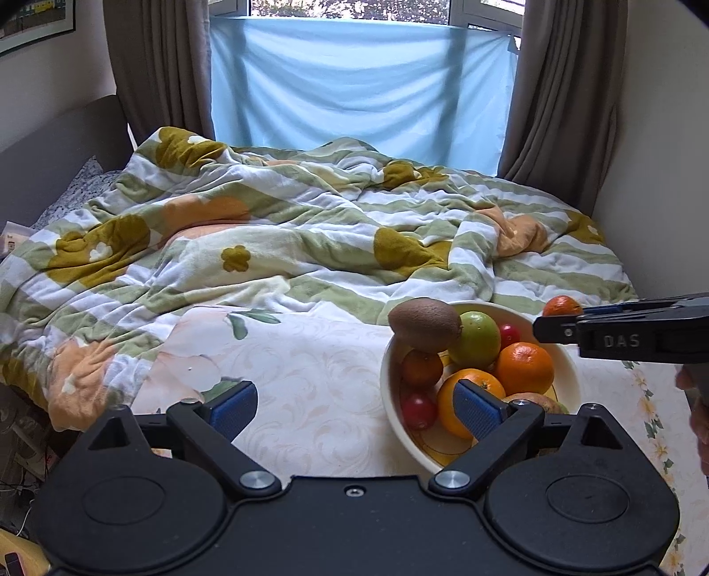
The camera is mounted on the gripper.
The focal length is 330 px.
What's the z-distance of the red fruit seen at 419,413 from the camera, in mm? 253 millimeters
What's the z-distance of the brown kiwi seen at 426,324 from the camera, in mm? 255 millimeters
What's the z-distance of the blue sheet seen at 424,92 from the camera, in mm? 1113 millimeters
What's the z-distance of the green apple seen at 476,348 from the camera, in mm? 273 millimeters
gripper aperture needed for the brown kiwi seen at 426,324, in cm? 4.2 centimeters
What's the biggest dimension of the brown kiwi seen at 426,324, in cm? 6.1 centimeters
